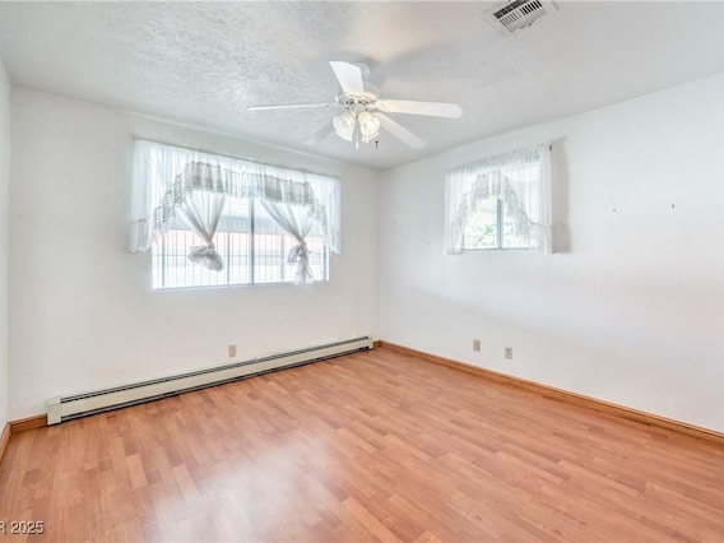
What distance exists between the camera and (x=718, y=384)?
221cm

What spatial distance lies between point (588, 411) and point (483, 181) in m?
2.31

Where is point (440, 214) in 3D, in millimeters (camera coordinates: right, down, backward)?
(966, -693, -4121)

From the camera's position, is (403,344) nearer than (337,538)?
No

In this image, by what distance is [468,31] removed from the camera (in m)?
1.86

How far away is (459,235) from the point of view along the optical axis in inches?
148

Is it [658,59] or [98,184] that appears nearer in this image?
[658,59]

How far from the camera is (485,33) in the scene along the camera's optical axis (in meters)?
1.88

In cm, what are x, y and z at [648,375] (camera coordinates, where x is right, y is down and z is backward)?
(220, 80, -250)

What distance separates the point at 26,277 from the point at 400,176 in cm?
382

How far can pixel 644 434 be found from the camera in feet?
7.74

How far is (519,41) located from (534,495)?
2522 mm

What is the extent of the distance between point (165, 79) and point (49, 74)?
2.49 feet

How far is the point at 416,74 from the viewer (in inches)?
89.8

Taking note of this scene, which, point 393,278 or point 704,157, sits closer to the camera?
point 704,157

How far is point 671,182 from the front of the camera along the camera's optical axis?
7.86 feet

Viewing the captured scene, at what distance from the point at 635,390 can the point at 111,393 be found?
13.8 ft

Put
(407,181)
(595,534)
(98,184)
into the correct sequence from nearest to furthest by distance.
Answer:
(595,534) → (98,184) → (407,181)

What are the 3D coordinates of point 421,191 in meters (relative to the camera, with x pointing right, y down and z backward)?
(0.77, -1.02, -4.33)

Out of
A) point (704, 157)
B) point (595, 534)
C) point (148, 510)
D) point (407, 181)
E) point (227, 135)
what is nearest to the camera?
point (595, 534)

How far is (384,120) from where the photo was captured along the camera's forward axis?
2.30m

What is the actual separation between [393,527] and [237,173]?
3.28 m

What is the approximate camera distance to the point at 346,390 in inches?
129
